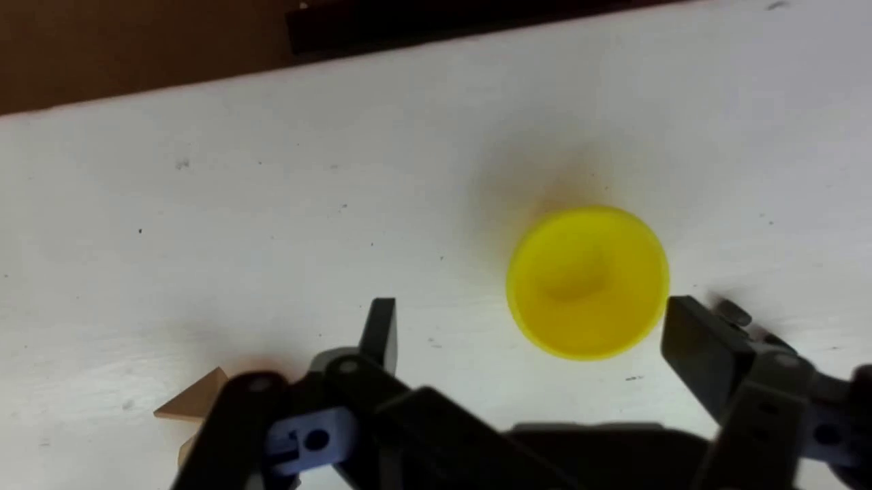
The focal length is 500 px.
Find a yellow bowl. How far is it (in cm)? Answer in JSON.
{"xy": [588, 267], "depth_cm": 20.7}
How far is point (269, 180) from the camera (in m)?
0.213
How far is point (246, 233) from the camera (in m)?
0.219
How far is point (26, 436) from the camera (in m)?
0.252
